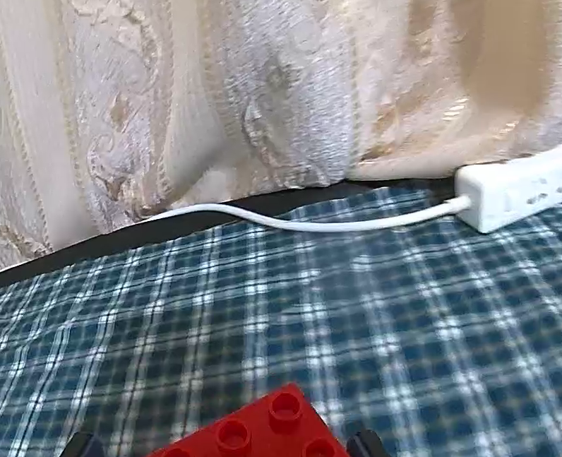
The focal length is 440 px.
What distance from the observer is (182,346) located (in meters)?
0.264

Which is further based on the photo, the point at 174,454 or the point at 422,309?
the point at 422,309

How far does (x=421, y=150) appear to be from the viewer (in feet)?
1.143

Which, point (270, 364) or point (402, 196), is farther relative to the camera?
point (402, 196)

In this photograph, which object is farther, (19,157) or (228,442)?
(19,157)

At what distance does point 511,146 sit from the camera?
0.933 feet

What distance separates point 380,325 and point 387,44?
0.213 m

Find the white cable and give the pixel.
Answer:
[320,227]

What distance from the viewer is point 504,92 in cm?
29.8

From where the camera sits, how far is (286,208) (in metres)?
0.384

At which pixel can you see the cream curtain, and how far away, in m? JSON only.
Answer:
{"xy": [155, 39], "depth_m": 0.330}

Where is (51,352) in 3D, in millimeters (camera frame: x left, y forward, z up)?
(171, 282, -87)

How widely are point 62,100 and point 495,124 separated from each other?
357 mm

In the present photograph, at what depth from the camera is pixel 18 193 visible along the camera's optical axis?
39.3cm

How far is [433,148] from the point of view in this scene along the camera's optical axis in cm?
33.8

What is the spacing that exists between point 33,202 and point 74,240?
6.3 cm

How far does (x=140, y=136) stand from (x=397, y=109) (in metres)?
0.224

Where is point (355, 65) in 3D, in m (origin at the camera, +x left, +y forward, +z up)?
(-0.056, 0.301, 0.121)

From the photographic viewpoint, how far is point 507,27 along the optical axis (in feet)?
0.936

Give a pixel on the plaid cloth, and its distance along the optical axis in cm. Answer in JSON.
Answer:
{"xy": [473, 335], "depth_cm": 22.3}
